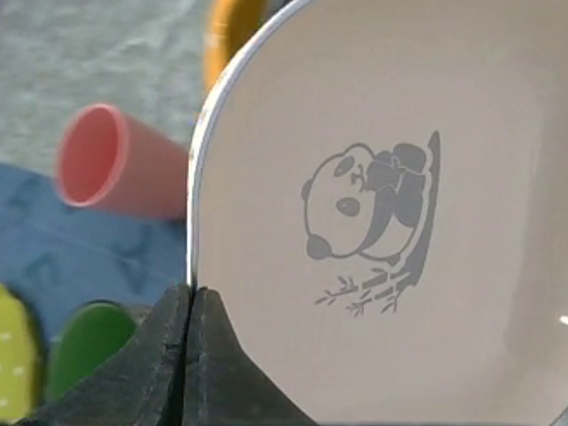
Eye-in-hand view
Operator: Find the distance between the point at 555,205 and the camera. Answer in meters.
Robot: about 0.220m
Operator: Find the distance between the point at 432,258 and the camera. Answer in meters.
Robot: about 0.211m
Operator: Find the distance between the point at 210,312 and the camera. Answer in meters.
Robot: about 0.122m
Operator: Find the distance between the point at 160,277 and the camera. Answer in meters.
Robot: about 0.563m
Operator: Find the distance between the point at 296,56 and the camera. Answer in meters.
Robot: about 0.167m
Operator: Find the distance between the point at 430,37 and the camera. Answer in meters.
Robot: about 0.179m
